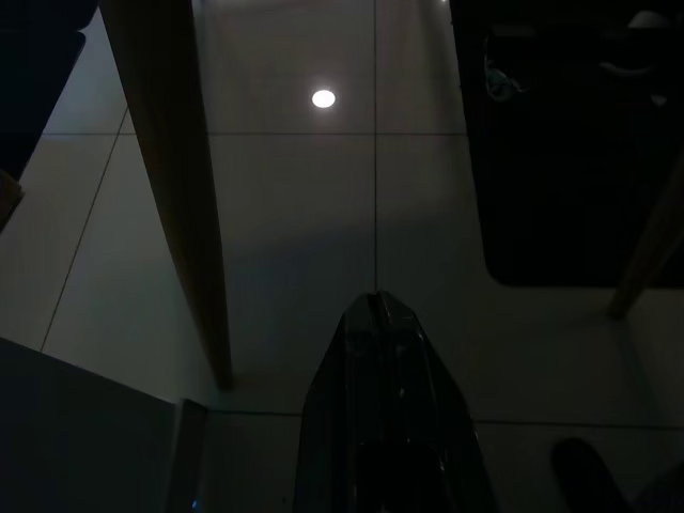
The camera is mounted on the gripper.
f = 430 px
Q: Which has the lower depth value, the spot at pixel (213,299) or the spot at pixel (470,159)?
A: the spot at pixel (213,299)
Q: Which has the lower depth value, the spot at pixel (102,127) or the spot at pixel (455,229)?
A: the spot at pixel (455,229)
Q: How far is the spot at pixel (102,127) located from the spot at pixel (455,229)? I need it in metres.
A: ~0.816m
Q: How much distance lies between the spot at pixel (306,145) and the spot at pixel (338,73), point to point? I need it in metres.
A: ~0.228m
